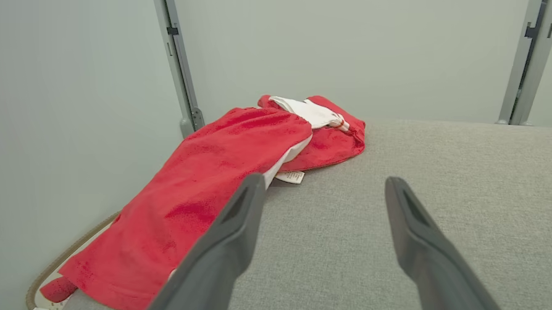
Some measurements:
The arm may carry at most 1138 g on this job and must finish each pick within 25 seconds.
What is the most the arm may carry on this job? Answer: 1138 g
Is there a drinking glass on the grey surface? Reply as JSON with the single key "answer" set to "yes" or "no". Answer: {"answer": "no"}
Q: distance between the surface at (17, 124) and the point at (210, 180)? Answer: 0.44 m
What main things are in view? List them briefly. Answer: Red and white fabric, grey surface, pale panels, metal posts, gripper fingers
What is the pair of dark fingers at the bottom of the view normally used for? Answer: They are used to grip and pick up objects.
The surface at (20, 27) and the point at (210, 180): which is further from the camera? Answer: the surface at (20, 27)
